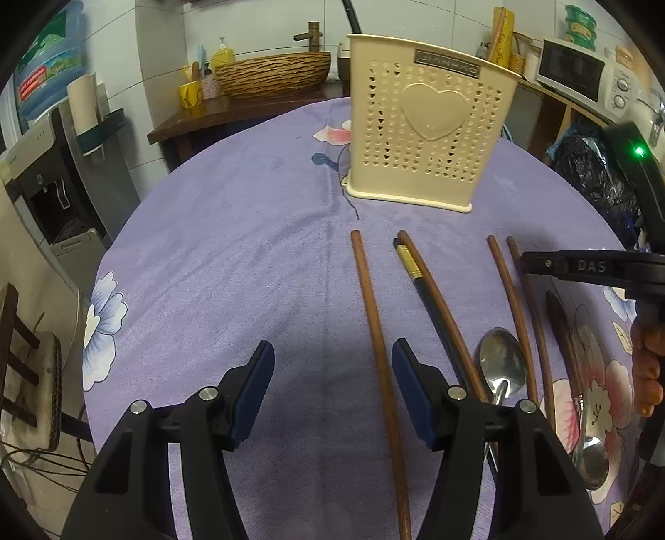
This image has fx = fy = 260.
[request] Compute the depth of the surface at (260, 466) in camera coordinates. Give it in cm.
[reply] 10.0 cm
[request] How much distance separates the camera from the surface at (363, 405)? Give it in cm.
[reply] 12.3 cm
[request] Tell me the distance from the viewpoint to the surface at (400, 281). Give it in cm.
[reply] 17.4 cm
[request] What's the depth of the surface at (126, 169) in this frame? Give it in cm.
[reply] 62.1 cm
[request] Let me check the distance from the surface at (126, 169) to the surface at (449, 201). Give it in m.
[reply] 0.988 m
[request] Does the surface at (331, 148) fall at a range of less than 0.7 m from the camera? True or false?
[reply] True
